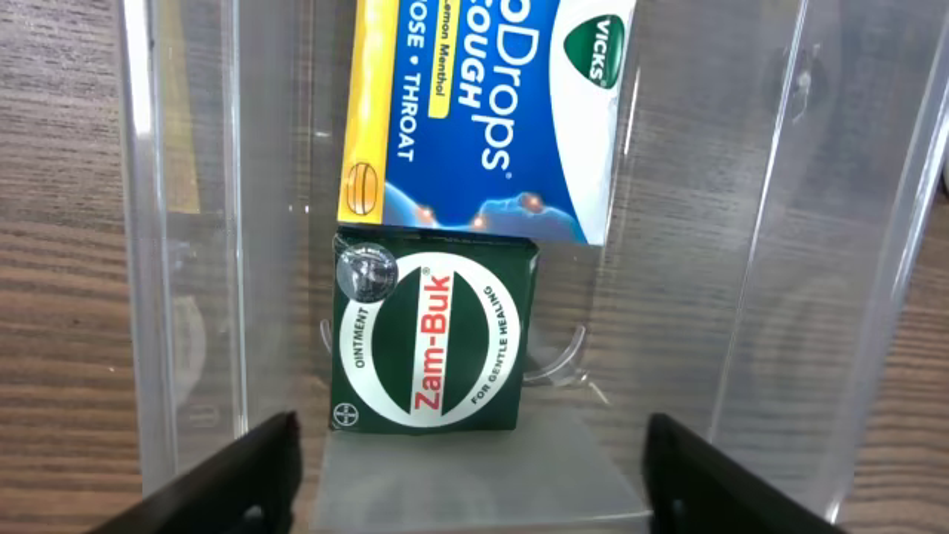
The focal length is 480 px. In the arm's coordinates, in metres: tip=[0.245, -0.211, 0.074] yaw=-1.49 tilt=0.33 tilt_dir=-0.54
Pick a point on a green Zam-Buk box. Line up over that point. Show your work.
Green Zam-Buk box: pixel (433, 297)
Where the gripper would land: (437, 346)
Gap right in the image ≈ -0.001 m
Gap up in the image ≈ 0.015 m
Image right, in the arm's axes = (cos(yaw), sin(yaw)) = (cos(-1.49), sin(-1.49)) = (0.081, -0.997)
Image up, in the arm's axes = (-sin(yaw), cos(yaw)) = (0.997, 0.081)
Move = gap right × image right + gap up × image up = -0.001 × (0.081, -0.997) + 0.015 × (0.997, 0.081) = (0.015, 0.002) m
Goal = tip + move = (0.245, -0.211) + (0.015, 0.002) = (0.260, -0.209) m
Length of the move = √(0.015² + 0.002²) = 0.015 m
Already lined up (within 0.02 m)? 0.015 < 0.02, so yes
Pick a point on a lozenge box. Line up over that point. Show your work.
Lozenge box: pixel (490, 74)
Where the gripper would land: (437, 346)
Gap right in the image ≈ 0.014 m
Gap up in the image ≈ 0.077 m
Image right, in the arm's axes = (cos(yaw), sin(yaw)) = (cos(-1.49), sin(-1.49)) = (0.081, -0.997)
Image up, in the arm's axes = (-sin(yaw), cos(yaw)) = (0.997, 0.081)
Move = gap right × image right + gap up × image up = 0.014 × (0.081, -0.997) + 0.077 × (0.997, 0.081) = (0.078, -0.008) m
Goal = tip + move = (0.245, -0.211) + (0.078, -0.008) = (0.323, -0.219) m
Length of the move = √(0.078² + (-0.008)²) = 0.078 m
Already lined up (within 0.02 m)? 0.078 ≥ 0.02, so no
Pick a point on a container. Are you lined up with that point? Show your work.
Container: pixel (713, 321)
Where the gripper would land: (437, 346)
Gap right in the image ≈ 0.122 m
Gap up in the image ≈ -0.009 m (as if seen from straight overhead; perspective puts the point's pixel above the landing spot)
Image right, in the arm's axes = (cos(yaw), sin(yaw)) = (cos(-1.49), sin(-1.49)) = (0.081, -0.997)
Image up, in the arm's axes = (-sin(yaw), cos(yaw)) = (0.997, 0.081)
Move = gap right × image right + gap up × image up = 0.122 × (0.081, -0.997) + (-0.009) × (0.997, 0.081) = (0.001, -0.122) m
Goal = tip + move = (0.245, -0.211) + (0.001, -0.122) = (0.246, -0.333) m
Length of the move = √(0.001² + (-0.122)²) = 0.122 m
Lined up (within 0.02 m)? 0.122 ≥ 0.02, so no
